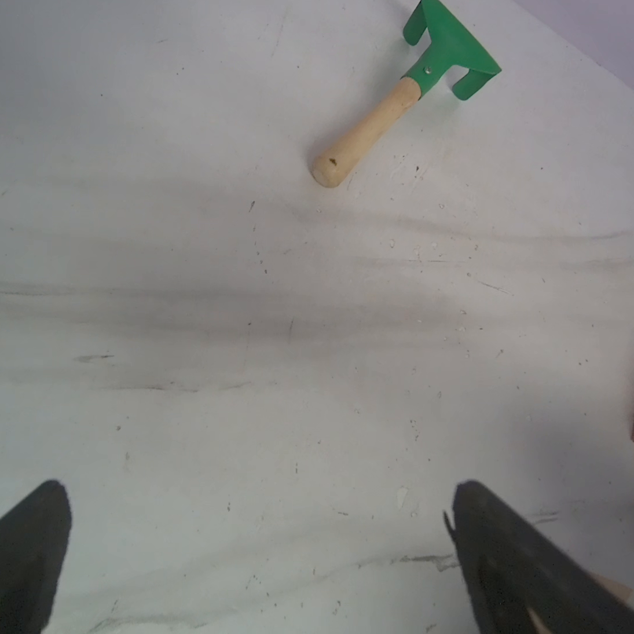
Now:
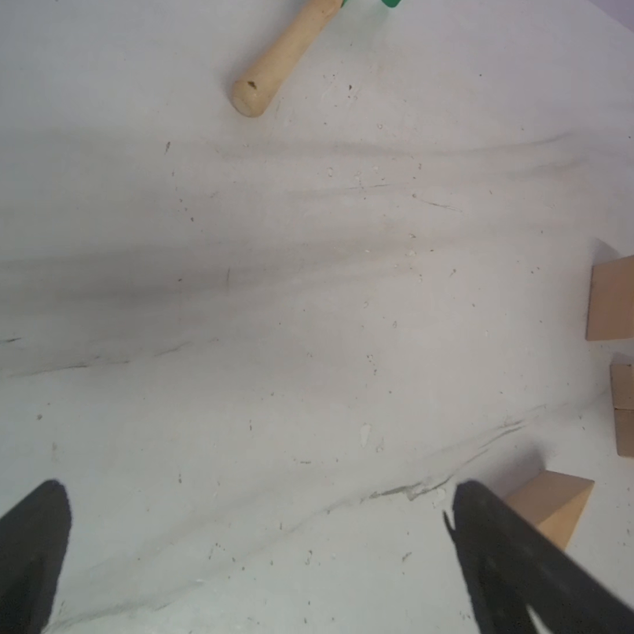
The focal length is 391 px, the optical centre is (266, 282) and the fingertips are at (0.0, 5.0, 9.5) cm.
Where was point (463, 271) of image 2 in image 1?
[510, 353]
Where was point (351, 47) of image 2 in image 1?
[422, 132]
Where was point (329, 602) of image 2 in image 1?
out of view
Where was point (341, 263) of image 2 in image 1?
[394, 329]
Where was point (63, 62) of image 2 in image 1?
[174, 124]
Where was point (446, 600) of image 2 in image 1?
out of view
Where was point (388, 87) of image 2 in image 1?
[452, 171]
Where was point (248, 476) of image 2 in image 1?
[289, 517]
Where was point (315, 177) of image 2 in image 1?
[378, 246]
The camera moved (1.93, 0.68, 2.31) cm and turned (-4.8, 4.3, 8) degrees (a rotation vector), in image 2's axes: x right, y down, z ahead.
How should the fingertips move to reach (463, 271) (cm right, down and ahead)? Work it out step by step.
In image 1: (510, 353)
Lens distortion: small, but non-square pixels can throw off triangulation
Estimated depth ≈ 25.5 cm
Right of the camera = (x - centre x) × depth / focal length = (463 - 266) × 25.5 / 391 = 12.8 cm
Down from the camera = (y - centre y) × depth / focal length = (271 - 282) × 25.5 / 391 = -0.7 cm
From the fingertips = (right, down, depth) - fingertips = (12.8, -0.7, 25.5) - (0.0, 5.0, 9.5) = (12.8, -5.7, 16.0) cm
Would the fingertips close on that exact spot? no
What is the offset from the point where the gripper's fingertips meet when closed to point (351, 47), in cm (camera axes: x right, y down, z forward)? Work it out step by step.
In image 1: (422, 132)
Lens distortion: small, but non-square pixels can throw off triangulation
Estimated depth ≈ 26.5 cm
Right of the camera ≈ 5.8 cm
Down from the camera ≈ -15.0 cm
From the fingertips = (right, down, depth) - fingertips = (5.8, -15.0, 26.5) - (0.0, 5.0, 9.5) = (5.8, -20.0, 17.0) cm
Would the fingertips close on that exact spot? no
